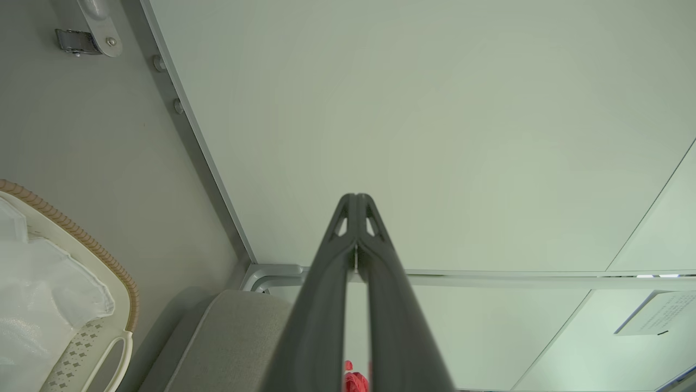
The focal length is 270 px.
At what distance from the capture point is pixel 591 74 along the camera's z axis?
46.5 centimetres

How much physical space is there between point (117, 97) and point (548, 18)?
80.4 centimetres

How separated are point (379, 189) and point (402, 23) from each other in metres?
0.367

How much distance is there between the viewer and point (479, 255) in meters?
0.767

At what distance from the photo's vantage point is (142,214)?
0.558 metres

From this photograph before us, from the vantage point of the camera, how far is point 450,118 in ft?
1.812

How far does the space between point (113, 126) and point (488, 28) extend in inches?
28.31

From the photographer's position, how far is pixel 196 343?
0.565m

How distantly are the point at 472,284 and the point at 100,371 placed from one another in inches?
35.11

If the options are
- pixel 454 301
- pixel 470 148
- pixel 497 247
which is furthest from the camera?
pixel 454 301

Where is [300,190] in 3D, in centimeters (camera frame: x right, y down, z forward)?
(-12.7, 0.9, 70.9)

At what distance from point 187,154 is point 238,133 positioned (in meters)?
0.183

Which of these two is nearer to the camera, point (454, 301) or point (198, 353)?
point (198, 353)

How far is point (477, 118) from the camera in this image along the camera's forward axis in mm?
543

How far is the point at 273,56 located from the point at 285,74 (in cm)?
4.0

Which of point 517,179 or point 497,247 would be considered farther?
point 497,247

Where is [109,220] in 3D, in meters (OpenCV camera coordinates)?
(-0.454, 0.064, 0.483)

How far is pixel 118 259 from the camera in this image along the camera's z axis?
0.499 m

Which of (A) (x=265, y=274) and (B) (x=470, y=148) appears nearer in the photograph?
(B) (x=470, y=148)

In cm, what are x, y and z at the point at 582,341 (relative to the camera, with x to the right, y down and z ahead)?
(86.5, 57.2, 92.6)

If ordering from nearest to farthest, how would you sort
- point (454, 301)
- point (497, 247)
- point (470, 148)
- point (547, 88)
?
point (547, 88) < point (470, 148) < point (497, 247) < point (454, 301)

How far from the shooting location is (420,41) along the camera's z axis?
18.85 inches

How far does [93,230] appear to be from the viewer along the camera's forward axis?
45.2cm
